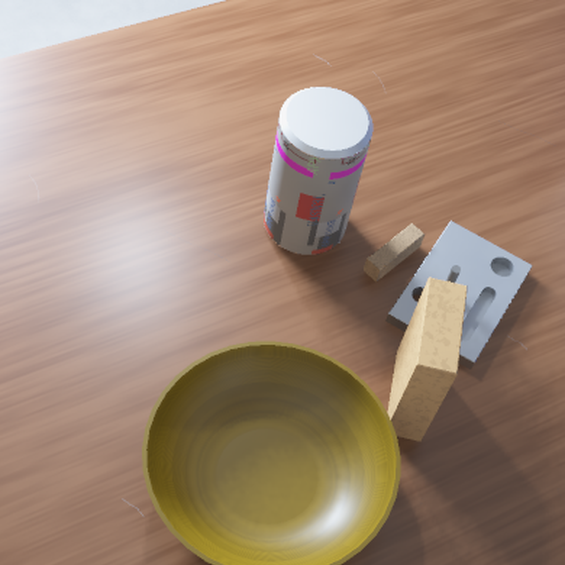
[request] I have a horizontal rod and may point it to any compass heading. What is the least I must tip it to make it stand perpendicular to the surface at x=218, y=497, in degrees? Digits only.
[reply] 88
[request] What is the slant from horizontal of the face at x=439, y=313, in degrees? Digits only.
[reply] 0
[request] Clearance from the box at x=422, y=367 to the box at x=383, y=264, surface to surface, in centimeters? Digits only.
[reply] 6.3
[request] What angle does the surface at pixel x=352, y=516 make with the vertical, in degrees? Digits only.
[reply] 48
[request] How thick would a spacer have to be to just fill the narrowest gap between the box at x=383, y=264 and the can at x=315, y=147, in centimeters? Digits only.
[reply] 2.9
